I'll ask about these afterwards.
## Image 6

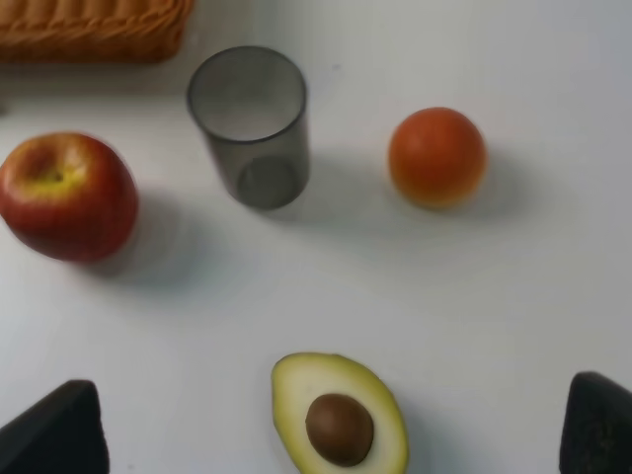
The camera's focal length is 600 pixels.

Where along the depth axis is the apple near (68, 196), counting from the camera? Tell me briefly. Relative to the camera, the apple near (68, 196) sits at a depth of 34.0 centimetres.
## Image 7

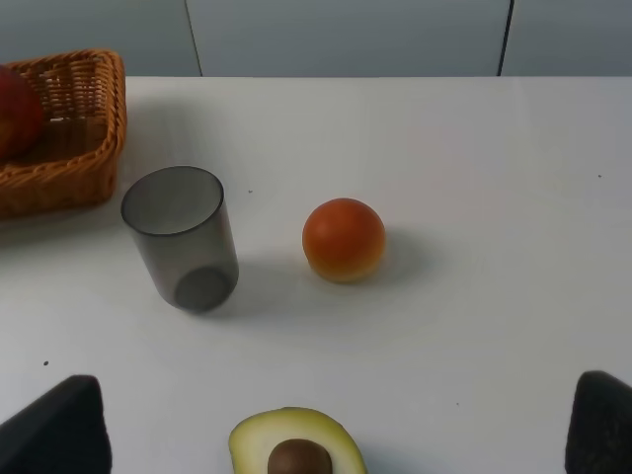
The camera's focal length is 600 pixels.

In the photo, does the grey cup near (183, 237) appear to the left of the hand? Yes
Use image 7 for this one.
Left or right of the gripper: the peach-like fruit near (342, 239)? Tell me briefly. Horizontally, the peach-like fruit near (342, 239) is offset from the gripper to the right.
